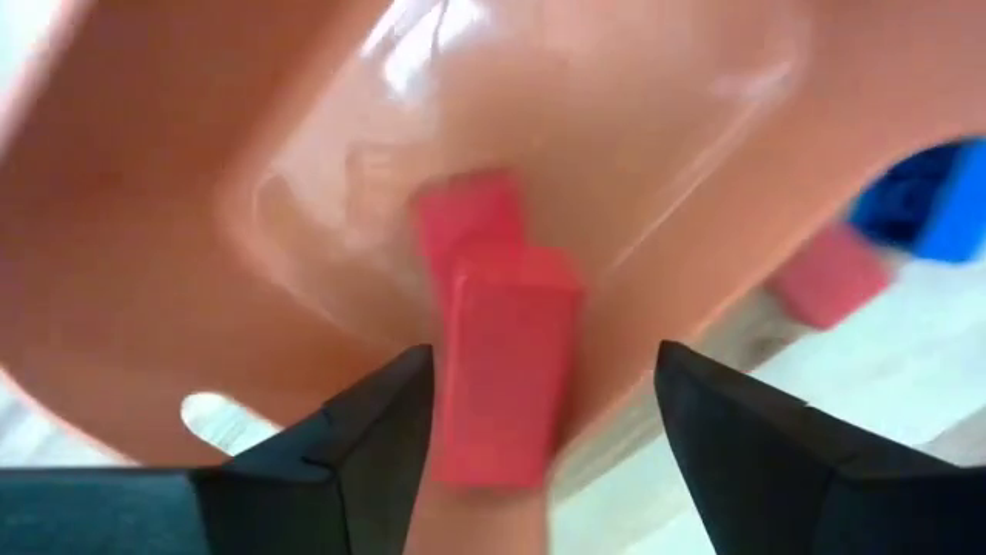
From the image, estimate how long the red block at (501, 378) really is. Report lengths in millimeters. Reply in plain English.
Tip to tip, the red block at (501, 378) measures about 65mm.
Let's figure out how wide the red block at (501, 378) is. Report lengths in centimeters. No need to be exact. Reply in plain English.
The red block at (501, 378) is approximately 3cm in width.
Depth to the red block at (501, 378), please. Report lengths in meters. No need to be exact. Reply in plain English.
The red block at (501, 378) has a depth from the camera of 0.12m.
